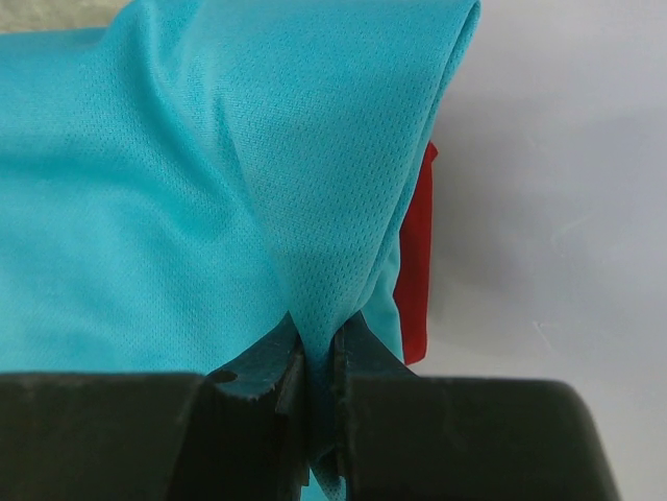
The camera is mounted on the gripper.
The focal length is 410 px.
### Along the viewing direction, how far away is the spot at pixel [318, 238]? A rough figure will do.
~11 centimetres.

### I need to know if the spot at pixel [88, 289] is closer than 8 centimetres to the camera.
No.

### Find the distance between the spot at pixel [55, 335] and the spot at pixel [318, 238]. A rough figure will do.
~13 centimetres.

